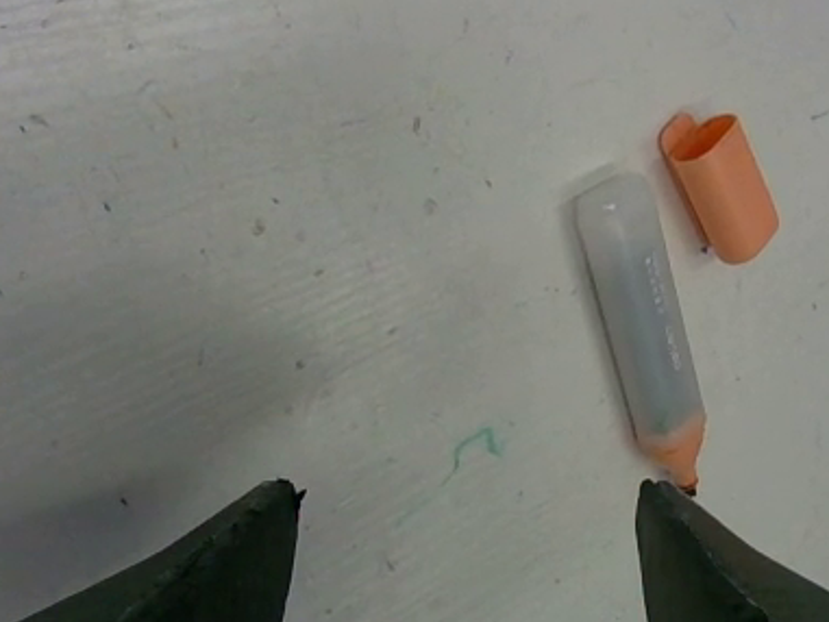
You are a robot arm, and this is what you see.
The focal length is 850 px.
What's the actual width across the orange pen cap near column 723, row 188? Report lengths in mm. 25 mm, roughly.
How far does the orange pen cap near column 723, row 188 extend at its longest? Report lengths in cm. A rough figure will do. Approximately 5 cm.
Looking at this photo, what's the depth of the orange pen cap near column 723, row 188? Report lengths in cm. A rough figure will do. Its depth is about 24 cm.
